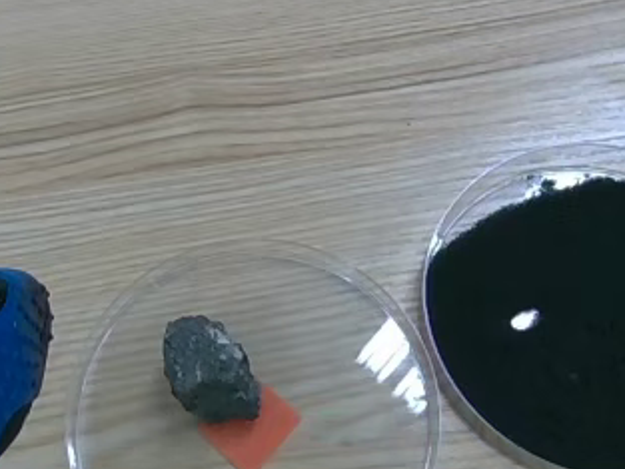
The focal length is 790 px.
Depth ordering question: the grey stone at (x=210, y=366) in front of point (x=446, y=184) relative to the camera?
Yes.

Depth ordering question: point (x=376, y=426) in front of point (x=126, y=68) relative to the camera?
Yes.

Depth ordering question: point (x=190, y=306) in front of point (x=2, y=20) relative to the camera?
Yes.

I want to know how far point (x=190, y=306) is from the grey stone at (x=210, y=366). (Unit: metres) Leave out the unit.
0.024

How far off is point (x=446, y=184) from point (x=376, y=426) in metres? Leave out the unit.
0.070

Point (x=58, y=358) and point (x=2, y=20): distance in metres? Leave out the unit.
0.111

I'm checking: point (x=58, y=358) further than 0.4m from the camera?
No.

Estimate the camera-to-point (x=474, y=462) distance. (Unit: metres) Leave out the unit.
0.190

